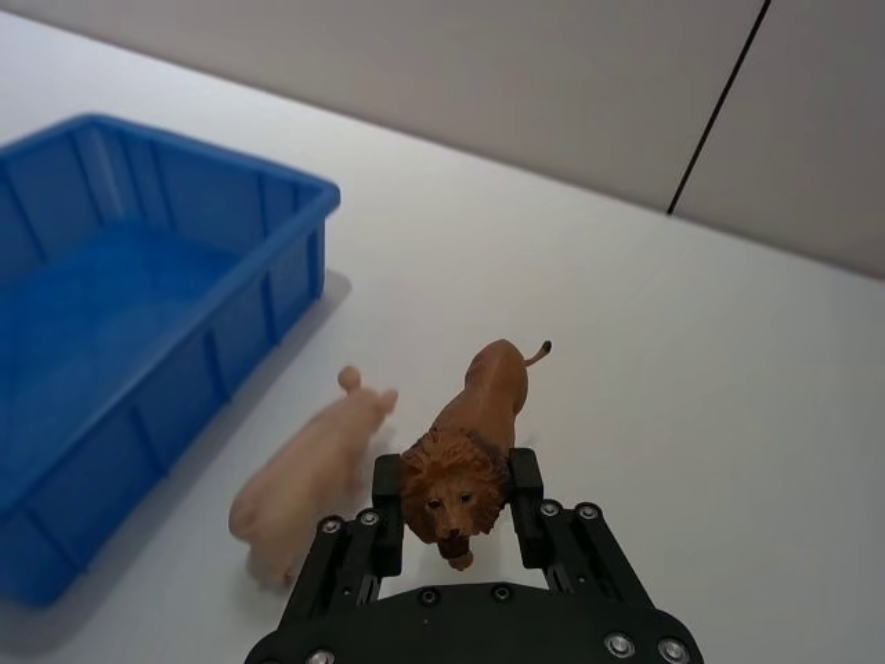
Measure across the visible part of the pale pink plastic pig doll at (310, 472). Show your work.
Actual size ≈ 3.0 cm
Endpoints: (279, 451), (341, 493)
Size in pixels = √((341 − 279)² + (493 − 451)²) = 75 px
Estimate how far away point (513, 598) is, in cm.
10.9
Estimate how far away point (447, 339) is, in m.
0.335
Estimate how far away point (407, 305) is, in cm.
35.4
